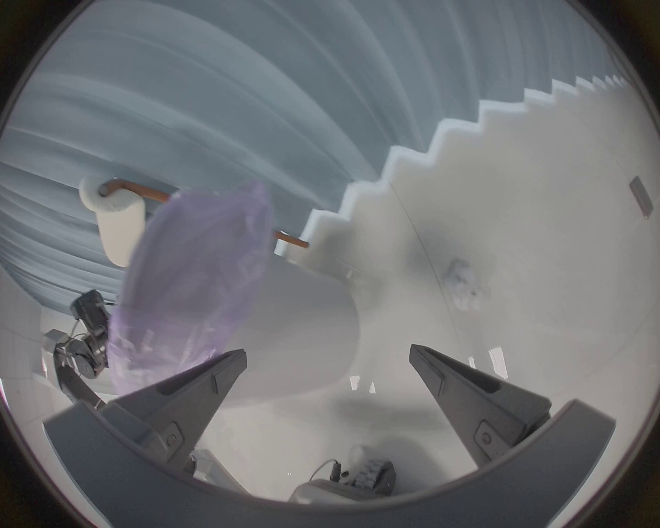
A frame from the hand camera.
Report the depth value at the spot at pixel (328, 249). (in cm) Roughly is fine. Answer in a sentence.
It's about 68 centimetres away.
Identify the one closer to the camera: the spot at pixel (369, 276) or the spot at pixel (433, 334). Tell me briefly.
The spot at pixel (433, 334), I think.
Give me the range from the camera to the spot at pixel (385, 156). (in cm) Roughly is fine. Tell me briefly.
52 centimetres or so.
Of the spot at pixel (473, 239) and the spot at pixel (422, 156), which one is farther from the camera? Answer in a sentence.
The farther one is the spot at pixel (422, 156).
